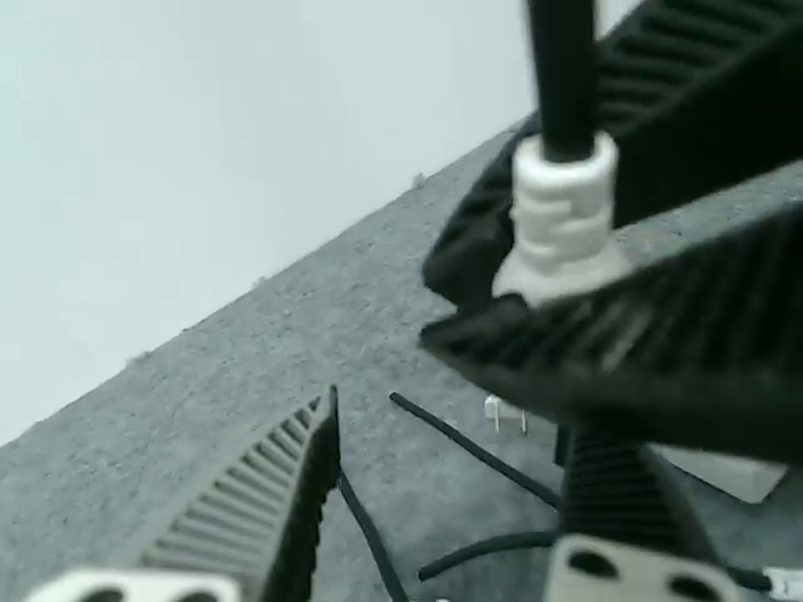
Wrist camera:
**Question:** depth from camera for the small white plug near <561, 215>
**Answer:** ~0.063 metres

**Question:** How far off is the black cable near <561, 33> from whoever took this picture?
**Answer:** ~0.045 metres

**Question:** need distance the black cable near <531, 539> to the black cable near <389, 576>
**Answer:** ~0.061 metres

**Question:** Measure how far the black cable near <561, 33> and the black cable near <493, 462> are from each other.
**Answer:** ~0.241 metres

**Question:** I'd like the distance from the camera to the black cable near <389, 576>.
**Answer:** ~0.236 metres

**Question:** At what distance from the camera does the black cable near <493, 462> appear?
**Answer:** ~0.265 metres

